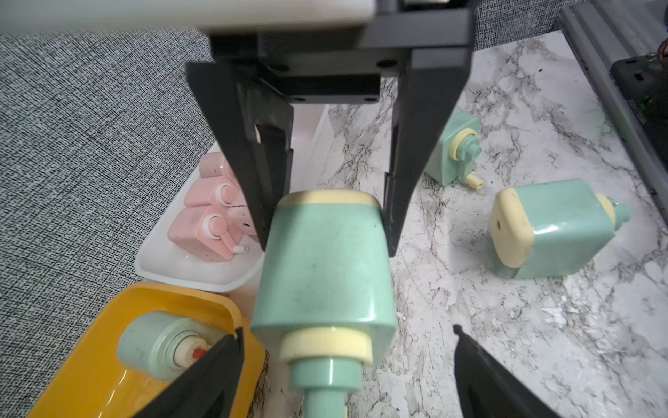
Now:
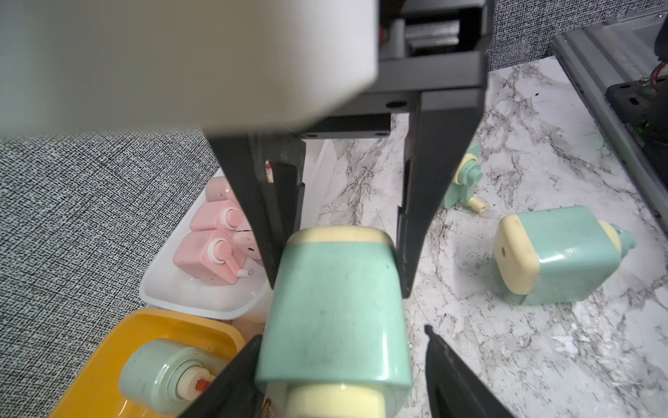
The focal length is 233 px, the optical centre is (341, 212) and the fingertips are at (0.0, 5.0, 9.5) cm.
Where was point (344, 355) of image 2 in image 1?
[335, 302]
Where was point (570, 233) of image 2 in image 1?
[566, 205]
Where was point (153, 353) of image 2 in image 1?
[150, 323]
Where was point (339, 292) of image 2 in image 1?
[330, 247]
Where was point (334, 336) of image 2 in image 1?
[326, 286]
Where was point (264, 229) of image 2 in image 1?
[255, 190]
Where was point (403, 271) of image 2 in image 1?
[389, 230]
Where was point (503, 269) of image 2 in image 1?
[497, 243]
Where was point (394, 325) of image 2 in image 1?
[380, 276]
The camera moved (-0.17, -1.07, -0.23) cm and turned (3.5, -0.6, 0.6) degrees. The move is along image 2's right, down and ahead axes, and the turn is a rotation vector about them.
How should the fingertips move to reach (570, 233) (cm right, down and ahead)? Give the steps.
In image 1: (566, 205)
Lens distortion: small, but non-square pixels can throw off triangulation
Depth by eye ≈ 17.9 cm
Right of the camera ≈ 17.6 cm
Down from the camera ≈ 1.4 cm
From the fingertips = (right, down, depth) - fingertips = (17.6, 1.4, 17.9) - (0.0, 5.0, 9.5) = (17.6, -3.6, 8.4) cm
Would the fingertips close on that exact spot? no
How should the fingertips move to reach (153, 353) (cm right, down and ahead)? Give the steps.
In image 1: (150, 323)
Lens distortion: small, but non-square pixels can throw off triangulation
Depth by eye ≈ 23.3 cm
Right of the camera ≈ -18.8 cm
Down from the camera ≈ 13.2 cm
From the fingertips = (right, down, depth) - fingertips = (-18.8, 13.2, 23.3) - (0.0, 5.0, 9.5) = (-18.8, 8.2, 13.8) cm
Would the fingertips close on that exact spot? no
